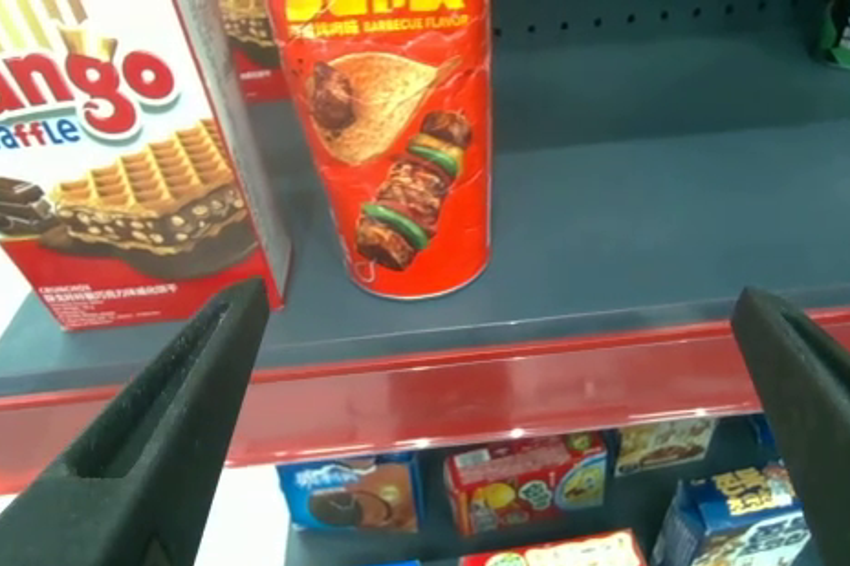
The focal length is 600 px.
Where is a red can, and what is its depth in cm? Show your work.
Pixel: (398, 147)
Endpoints: (312, 149), (490, 149)
Span in pixels = 490 - 312 = 178 px
Actual span: about 6.5 cm
Depth = focal length * actual span / span in pixels = 600 * 6.5 / 178 = 21.9 cm
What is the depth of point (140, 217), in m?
0.208
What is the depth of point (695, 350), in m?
0.231
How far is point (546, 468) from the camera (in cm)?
55.6
